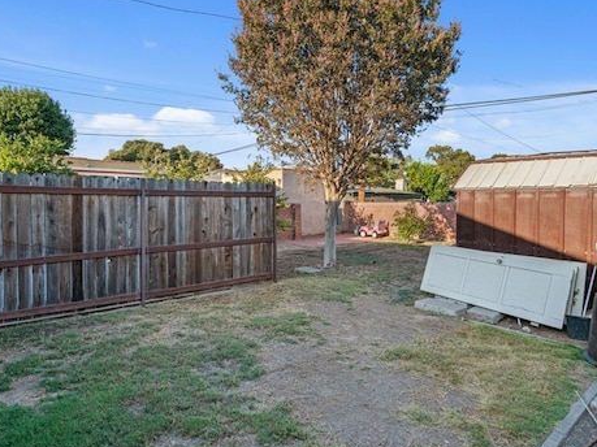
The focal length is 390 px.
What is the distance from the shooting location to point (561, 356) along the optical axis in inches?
175

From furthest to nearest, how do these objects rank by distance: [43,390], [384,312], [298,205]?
1. [298,205]
2. [384,312]
3. [43,390]

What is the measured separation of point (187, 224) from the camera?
6699 mm

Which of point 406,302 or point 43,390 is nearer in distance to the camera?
point 43,390

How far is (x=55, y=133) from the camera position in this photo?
956 inches

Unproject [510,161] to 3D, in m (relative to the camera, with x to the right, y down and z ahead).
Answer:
(3.82, -1.12, 7.12)

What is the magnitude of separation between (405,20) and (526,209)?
4.86 metres

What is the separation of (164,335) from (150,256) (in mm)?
1843

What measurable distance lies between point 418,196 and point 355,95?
19620mm

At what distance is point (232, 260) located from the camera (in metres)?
7.38

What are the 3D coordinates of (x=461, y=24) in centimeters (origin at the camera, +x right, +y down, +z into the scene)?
(382, -470, 916)

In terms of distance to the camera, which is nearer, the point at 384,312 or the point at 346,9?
the point at 384,312

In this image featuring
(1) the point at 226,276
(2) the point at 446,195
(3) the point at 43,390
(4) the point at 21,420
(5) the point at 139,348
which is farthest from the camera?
(2) the point at 446,195

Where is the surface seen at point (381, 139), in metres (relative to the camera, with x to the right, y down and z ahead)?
(2.02, -2.05, 9.53)

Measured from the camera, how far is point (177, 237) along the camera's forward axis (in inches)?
259

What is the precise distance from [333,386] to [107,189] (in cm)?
428

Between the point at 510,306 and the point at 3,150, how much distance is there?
32.6 feet

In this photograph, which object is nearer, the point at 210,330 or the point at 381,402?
the point at 381,402

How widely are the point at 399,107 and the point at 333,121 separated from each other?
1.55m

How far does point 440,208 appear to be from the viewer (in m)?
16.7

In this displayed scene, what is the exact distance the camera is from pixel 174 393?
3224mm

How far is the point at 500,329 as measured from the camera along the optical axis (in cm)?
542

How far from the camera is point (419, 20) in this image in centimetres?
881
